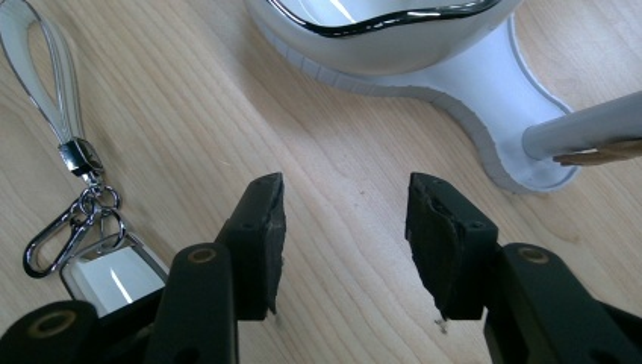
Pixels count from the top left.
point (585, 122) depth value = 152 millimetres.
the key fob at pixel (112, 279) range from camera = 155 millimetres.
farther target (the bowl at pixel (379, 29), point (408, 299)) = Point (408, 299).
point (442, 43) camera depth = 116 millimetres.
point (162, 18) depth (from camera) = 180 millimetres.
